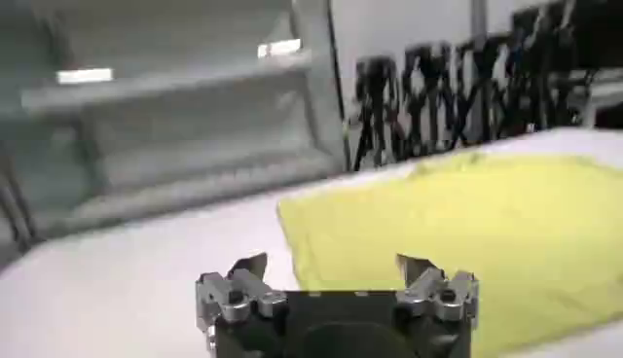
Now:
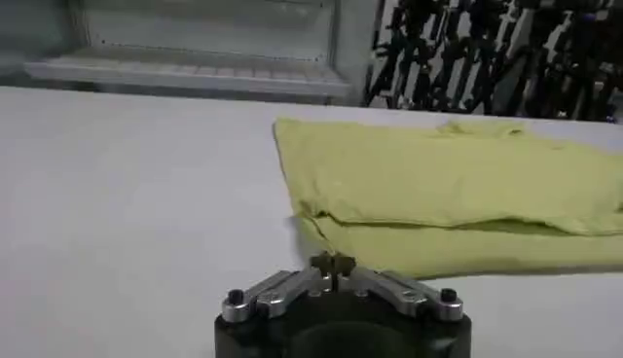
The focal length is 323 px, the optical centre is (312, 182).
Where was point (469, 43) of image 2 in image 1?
[427, 93]
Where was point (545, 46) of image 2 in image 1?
[493, 78]
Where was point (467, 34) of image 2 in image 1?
[423, 86]
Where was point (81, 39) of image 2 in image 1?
[102, 184]
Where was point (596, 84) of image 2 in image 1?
[552, 92]
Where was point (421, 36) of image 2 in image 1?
[383, 99]
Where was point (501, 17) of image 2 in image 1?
[447, 64]
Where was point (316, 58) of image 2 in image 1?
[301, 143]
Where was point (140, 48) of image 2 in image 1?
[151, 176]
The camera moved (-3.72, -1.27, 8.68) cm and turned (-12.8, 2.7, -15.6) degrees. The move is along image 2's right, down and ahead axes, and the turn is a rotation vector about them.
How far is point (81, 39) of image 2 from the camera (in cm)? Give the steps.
In image 1: (102, 184)
Lens distortion: small
Without the rotation = (102, 184) rotated by (12.8, -2.7, 15.6) degrees = (88, 46)
Parallax in x = 88 - 81 = 7 px, too small to triangulate
Depth ≈ 115.0 cm
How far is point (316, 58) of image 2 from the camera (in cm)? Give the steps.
In image 1: (301, 143)
Lens distortion: small
Without the rotation = (301, 143) rotated by (12.8, -2.7, 15.6) degrees = (307, 63)
Parallax in x = 307 - 316 = -9 px, too small to triangulate
Depth ≈ 133.4 cm
